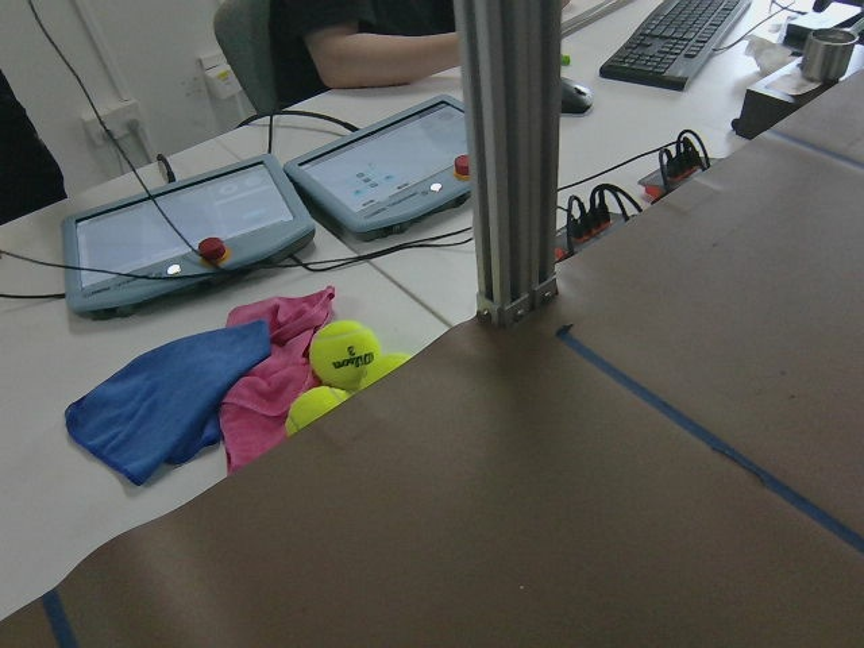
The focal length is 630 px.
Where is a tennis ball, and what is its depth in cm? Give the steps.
Pixel: (313, 404)
Edges: (286, 421), (336, 389)
Span in the image = √((336 - 286)² + (421 - 389)²) = 59 px
True span ≈ 5.0 cm
Depth = focal length · true span / span in the image = 630 · 5.0 / 59 = 53.4 cm
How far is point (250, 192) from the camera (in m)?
0.842
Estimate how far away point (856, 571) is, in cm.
35.6
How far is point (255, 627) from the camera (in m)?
0.362
